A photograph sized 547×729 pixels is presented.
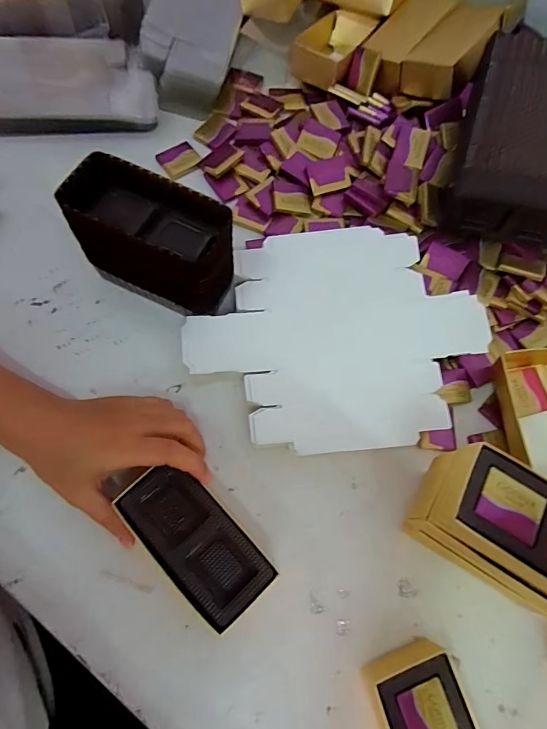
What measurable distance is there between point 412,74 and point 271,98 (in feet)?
0.49

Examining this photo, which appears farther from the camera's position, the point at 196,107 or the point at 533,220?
the point at 196,107

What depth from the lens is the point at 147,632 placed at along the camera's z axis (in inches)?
10.33

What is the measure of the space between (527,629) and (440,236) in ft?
1.13

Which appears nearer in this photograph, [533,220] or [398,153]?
[533,220]

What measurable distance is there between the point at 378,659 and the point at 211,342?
27.0 centimetres

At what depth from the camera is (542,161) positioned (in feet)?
1.08

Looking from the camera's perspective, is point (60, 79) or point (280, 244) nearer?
point (280, 244)

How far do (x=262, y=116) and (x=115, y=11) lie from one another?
0.18m

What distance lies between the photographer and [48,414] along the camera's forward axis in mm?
277

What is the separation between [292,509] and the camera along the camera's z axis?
30.2 centimetres

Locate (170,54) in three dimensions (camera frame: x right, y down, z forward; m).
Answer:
(-0.105, -0.312, 0.419)

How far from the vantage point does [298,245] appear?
14.10 inches

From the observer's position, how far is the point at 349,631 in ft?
0.90

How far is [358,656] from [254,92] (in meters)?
0.56

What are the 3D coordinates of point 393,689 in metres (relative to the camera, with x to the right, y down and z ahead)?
(0.077, 0.211, 0.236)

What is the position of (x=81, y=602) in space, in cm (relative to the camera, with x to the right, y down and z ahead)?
(-13.6, 16.9, 26.5)

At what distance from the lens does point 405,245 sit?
0.35 meters

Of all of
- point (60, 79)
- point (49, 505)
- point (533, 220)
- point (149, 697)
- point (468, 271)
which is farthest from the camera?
point (60, 79)

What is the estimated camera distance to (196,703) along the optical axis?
0.813 feet

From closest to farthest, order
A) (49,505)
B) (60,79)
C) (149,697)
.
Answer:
(149,697) → (49,505) → (60,79)

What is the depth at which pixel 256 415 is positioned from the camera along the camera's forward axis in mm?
304

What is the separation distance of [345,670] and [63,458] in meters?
0.25
